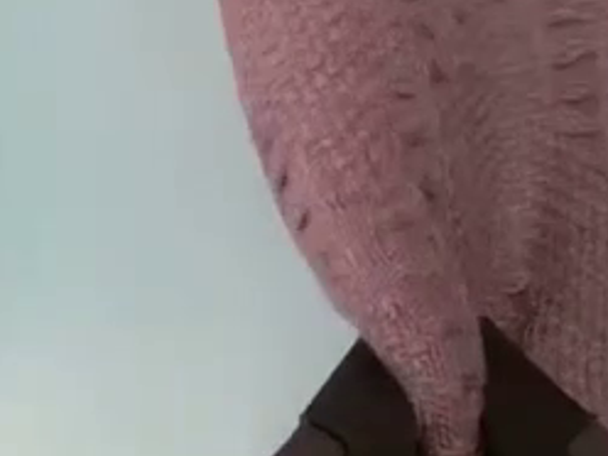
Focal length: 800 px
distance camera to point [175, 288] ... 25.7 centimetres
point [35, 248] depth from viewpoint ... 30.9 centimetres
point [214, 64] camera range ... 25.2 centimetres
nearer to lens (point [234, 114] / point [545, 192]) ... point [545, 192]
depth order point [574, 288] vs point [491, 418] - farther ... point [574, 288]
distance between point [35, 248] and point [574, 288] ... 22.2 centimetres
